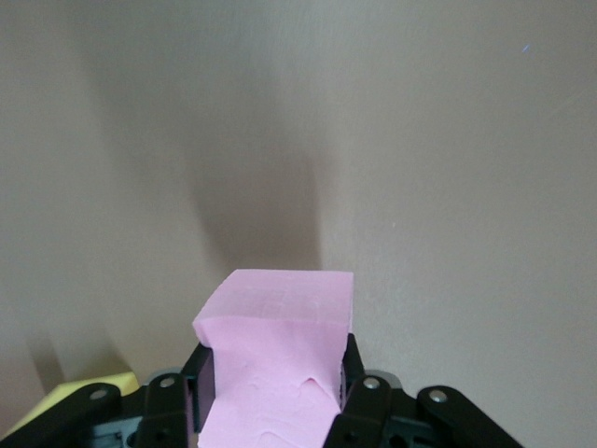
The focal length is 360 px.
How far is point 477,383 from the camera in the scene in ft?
0.874

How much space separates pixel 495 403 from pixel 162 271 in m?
0.264

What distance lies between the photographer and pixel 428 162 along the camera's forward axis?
23.5 centimetres

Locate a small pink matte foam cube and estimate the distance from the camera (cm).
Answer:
[276,365], 13.3 cm

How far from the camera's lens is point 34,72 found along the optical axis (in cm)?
22.6

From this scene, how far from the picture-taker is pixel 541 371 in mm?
264

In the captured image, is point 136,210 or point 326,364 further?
point 136,210

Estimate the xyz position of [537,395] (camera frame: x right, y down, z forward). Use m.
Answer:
(0.177, 0.125, 0.268)

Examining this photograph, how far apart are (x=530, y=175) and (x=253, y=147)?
182mm

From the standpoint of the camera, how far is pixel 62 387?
26.6 cm

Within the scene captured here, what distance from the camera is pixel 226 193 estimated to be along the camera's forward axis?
0.787 ft

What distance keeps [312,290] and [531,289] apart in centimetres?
18.4

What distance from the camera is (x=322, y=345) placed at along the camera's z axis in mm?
130

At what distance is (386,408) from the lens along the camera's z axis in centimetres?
10.4

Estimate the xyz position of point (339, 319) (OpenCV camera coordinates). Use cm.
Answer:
(1.4, 3.3, 13.1)

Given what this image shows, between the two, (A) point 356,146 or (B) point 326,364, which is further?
(A) point 356,146

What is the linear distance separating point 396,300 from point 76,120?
245 millimetres

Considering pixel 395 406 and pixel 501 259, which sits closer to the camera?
pixel 395 406
